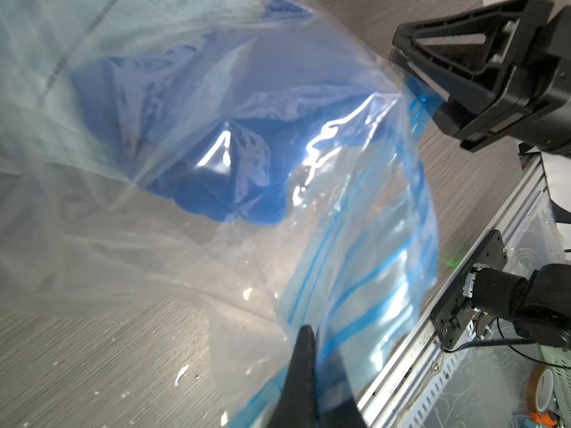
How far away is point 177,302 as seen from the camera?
8.14 inches

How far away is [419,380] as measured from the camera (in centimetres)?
32.3

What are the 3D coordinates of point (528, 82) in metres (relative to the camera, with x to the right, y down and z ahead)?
(0.140, -0.071, 0.120)

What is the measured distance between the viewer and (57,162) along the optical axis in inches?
6.79

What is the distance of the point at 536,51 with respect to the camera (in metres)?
0.114

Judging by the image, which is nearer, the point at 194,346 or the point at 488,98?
the point at 488,98

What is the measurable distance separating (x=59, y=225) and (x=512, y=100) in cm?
29.4

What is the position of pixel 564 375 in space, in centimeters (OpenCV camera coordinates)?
(59.7, 32.5, 45.6)

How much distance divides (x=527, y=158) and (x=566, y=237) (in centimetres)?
22.5

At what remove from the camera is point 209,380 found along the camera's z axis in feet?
0.726

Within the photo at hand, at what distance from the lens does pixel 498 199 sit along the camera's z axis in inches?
15.22

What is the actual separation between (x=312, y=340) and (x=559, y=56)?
18.2 centimetres

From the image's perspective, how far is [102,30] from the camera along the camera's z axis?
0.169 meters

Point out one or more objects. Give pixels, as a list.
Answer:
- stiffer zip strip (352, 259)

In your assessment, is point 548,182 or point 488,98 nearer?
point 488,98

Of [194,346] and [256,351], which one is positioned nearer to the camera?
[194,346]

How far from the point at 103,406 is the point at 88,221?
0.126m

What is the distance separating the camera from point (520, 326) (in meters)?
0.274
